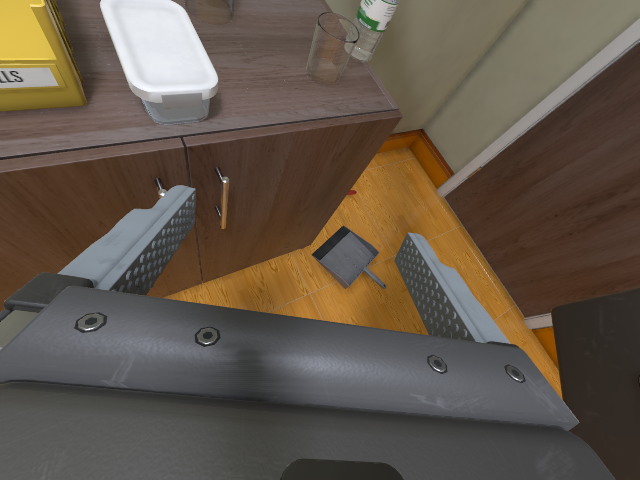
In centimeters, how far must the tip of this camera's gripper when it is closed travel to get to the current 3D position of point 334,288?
112.2

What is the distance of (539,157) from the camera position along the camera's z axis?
1.255m

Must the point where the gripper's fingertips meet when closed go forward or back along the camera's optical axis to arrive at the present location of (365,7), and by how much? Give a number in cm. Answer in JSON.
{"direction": "forward", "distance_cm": 37.3}

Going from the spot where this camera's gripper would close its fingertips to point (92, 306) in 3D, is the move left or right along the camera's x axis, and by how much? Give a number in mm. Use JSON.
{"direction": "left", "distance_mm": 36}

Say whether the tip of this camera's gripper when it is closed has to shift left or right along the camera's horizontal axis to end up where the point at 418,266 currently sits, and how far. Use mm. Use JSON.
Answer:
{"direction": "right", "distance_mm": 56}

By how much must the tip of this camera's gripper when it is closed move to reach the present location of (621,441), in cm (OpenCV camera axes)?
(23.4, 15.7, 6.1)

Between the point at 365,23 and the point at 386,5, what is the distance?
4.6cm

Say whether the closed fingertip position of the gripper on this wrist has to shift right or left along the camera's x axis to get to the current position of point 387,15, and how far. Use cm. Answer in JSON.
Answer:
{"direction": "right", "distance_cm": 13.3}

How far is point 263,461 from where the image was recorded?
0.133ft

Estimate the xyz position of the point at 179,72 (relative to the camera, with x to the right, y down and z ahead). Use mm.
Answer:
(-187, -223, 379)

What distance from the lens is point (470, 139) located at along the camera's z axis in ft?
4.887

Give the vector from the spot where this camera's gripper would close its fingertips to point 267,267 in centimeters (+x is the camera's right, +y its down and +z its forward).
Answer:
(-21.2, 12.2, 104.1)

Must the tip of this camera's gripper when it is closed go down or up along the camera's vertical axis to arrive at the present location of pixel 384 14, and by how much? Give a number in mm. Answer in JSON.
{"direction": "up", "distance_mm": 408}

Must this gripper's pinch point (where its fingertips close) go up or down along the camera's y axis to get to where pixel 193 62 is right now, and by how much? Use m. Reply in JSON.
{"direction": "up", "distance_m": 0.239}

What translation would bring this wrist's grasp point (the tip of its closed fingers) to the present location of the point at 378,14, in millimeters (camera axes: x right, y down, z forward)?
(116, -407, 371)

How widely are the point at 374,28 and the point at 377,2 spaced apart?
41 mm

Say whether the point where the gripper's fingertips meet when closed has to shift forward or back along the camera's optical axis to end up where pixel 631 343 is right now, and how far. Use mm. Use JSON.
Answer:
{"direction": "forward", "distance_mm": 78}

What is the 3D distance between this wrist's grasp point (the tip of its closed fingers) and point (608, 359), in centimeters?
28.7

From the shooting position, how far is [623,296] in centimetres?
24.8

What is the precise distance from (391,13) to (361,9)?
5.6 cm
